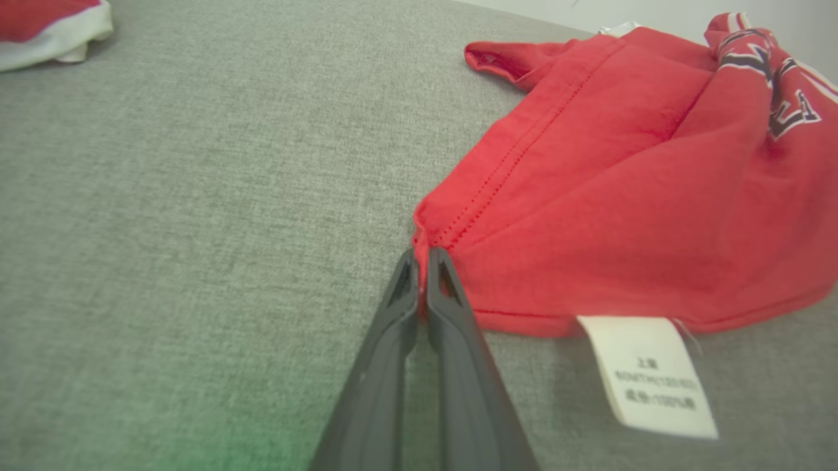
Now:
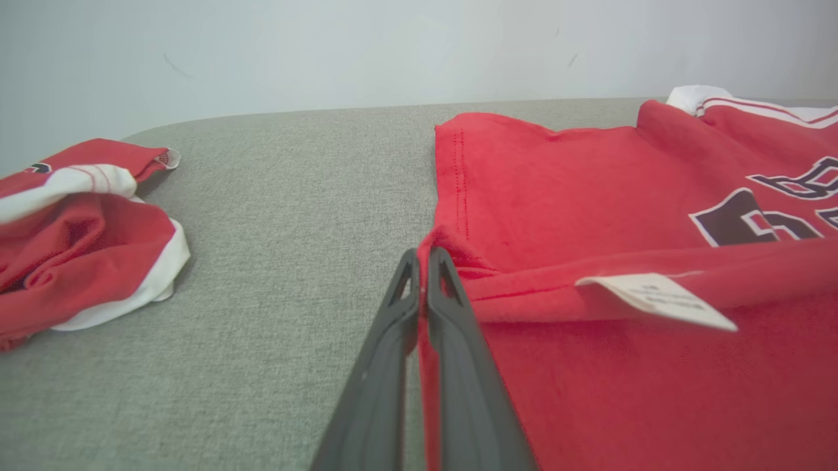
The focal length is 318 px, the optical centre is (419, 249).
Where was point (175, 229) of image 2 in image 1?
[101, 3]
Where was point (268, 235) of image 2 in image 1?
[205, 31]
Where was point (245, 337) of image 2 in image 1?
[153, 105]
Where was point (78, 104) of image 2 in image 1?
out of view
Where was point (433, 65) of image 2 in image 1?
out of view
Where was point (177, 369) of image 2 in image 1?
[69, 120]
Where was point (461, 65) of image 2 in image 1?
out of view
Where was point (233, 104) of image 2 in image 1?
out of view
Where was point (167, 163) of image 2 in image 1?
out of view
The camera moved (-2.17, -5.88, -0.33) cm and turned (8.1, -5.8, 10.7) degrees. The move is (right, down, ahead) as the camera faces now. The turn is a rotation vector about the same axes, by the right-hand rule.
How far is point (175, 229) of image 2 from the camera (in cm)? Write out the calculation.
Same point in image 1: (101, 3)
Lens distortion: too large to triangulate
Estimated depth ≈ 17.4 cm
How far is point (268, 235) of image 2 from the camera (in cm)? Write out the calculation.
Same point in image 1: (205, 31)
Lens distortion: too large to triangulate
Estimated depth ≈ 18.0 cm
